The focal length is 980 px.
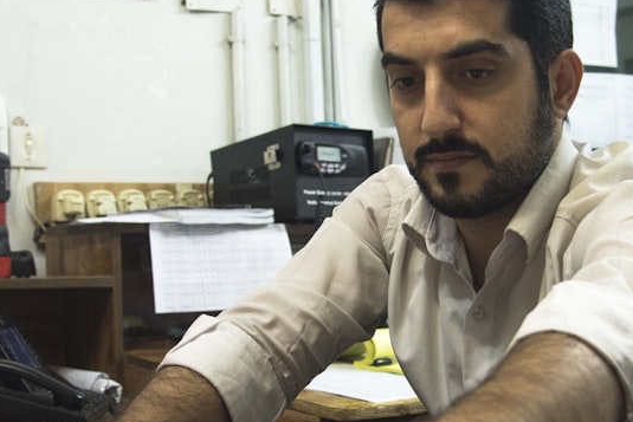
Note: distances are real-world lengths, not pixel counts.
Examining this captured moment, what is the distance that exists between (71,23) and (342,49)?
678 mm

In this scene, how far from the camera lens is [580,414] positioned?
24.8 inches

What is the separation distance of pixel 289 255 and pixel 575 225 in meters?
0.86

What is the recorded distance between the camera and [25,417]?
142 cm

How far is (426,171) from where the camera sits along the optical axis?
3.77 ft

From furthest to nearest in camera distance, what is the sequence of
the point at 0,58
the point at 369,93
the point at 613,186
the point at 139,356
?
the point at 369,93 > the point at 0,58 > the point at 139,356 > the point at 613,186

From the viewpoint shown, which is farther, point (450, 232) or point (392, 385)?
point (392, 385)

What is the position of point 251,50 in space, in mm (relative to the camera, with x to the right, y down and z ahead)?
(-153, -384, 2410)

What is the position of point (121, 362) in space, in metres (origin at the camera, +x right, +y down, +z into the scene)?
(-0.34, 0.26, 1.74)

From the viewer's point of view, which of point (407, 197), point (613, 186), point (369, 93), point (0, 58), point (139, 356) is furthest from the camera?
point (369, 93)

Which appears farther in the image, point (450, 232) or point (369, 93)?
point (369, 93)

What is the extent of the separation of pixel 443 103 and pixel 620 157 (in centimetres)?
21

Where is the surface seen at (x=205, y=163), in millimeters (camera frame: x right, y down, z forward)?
(-257, -109, 2337)

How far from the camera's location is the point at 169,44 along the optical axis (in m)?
2.31

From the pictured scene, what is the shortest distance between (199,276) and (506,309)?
76 cm

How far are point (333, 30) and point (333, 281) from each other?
1344 millimetres

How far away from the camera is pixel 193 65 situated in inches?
91.8

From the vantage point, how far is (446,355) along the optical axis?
116cm

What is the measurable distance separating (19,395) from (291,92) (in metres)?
1.22

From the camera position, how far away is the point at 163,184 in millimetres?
2222

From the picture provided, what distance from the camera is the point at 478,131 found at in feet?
3.67

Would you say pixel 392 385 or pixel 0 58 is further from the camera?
pixel 0 58

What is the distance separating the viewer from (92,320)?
1.83 meters
